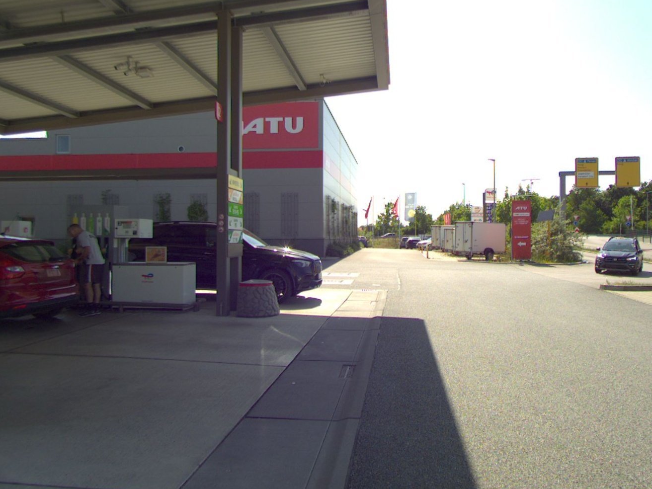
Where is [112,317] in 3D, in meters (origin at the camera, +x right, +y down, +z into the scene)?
(-3.81, 1.26, 9.08)

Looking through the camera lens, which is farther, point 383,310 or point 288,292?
point 288,292

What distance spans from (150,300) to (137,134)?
2388cm

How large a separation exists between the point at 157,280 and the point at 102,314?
1.11 m

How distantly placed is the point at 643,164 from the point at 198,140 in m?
45.7

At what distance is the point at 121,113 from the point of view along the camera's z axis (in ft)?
51.3

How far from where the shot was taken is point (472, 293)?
1328 cm

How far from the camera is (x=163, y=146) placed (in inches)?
1204

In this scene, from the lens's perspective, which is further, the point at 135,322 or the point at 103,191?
the point at 103,191

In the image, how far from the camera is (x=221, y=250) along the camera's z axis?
9.30 meters

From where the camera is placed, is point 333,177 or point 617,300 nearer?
point 617,300

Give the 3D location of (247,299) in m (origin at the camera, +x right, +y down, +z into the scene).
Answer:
(-1.44, 0.98, 9.19)

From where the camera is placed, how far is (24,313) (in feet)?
25.4

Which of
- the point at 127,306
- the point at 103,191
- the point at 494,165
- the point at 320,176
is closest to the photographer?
the point at 127,306

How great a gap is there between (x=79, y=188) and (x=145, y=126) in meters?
5.58

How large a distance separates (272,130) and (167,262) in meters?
20.8

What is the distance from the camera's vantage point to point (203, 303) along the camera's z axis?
1077cm

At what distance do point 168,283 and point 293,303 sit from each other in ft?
9.29

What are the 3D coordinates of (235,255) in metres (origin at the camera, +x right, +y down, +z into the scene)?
(-1.75, 0.21, 9.76)

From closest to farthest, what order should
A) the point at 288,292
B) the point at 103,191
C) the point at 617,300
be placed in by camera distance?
the point at 288,292 < the point at 617,300 < the point at 103,191

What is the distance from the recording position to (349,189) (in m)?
44.0

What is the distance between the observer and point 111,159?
102 feet

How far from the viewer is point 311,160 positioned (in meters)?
29.3
